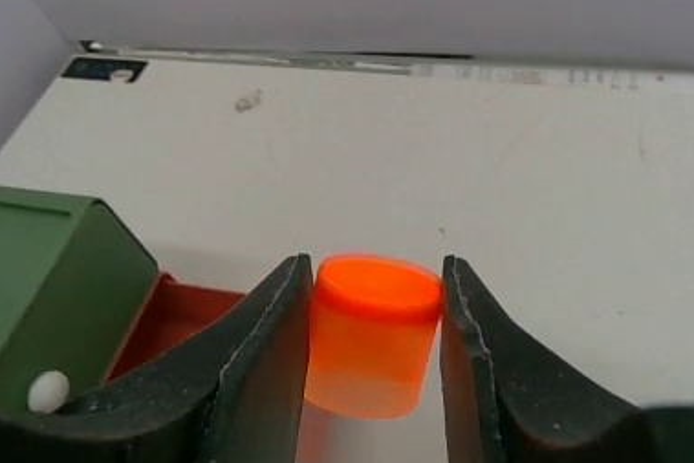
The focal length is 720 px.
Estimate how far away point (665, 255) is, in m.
0.520
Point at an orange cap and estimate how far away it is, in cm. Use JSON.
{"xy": [376, 304], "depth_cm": 13.2}
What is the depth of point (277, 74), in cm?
73.8
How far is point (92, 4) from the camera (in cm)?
80.7
